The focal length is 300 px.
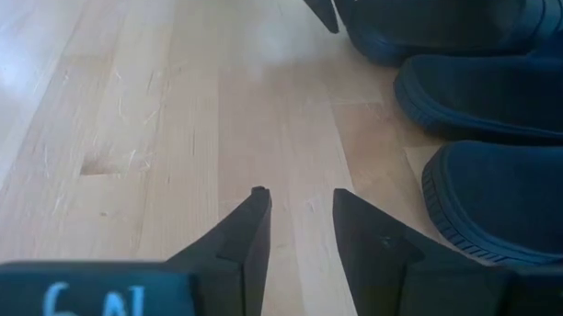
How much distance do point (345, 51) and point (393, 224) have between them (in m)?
0.262

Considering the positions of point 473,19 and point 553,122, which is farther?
point 473,19

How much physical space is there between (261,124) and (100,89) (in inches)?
5.57

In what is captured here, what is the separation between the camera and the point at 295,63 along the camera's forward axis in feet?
0.947

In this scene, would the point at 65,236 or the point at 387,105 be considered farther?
the point at 387,105

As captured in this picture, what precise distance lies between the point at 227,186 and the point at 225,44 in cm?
15.9

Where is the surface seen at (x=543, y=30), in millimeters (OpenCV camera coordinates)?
(219, -107, 253)

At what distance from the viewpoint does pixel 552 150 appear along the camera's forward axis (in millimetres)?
203

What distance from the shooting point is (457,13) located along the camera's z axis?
11.88 inches

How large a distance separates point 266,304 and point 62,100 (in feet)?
0.747

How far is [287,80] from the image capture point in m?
0.275

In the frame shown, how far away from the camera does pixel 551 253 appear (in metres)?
0.165

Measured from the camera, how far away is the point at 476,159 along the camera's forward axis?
195 millimetres

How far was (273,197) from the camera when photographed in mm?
209

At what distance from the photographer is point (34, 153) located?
21.2 cm

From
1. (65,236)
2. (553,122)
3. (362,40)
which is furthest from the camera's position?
(362,40)

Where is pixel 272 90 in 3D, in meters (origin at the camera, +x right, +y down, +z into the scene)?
(-0.008, -0.060, 0.266)

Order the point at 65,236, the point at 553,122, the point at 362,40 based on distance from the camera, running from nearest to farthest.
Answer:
1. the point at 65,236
2. the point at 553,122
3. the point at 362,40

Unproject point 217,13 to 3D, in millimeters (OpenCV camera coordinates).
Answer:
(-70, -158, 324)

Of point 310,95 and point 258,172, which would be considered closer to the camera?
point 258,172

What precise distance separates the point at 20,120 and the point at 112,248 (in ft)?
0.452

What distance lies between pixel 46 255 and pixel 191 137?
118 millimetres

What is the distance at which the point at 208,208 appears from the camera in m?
0.200
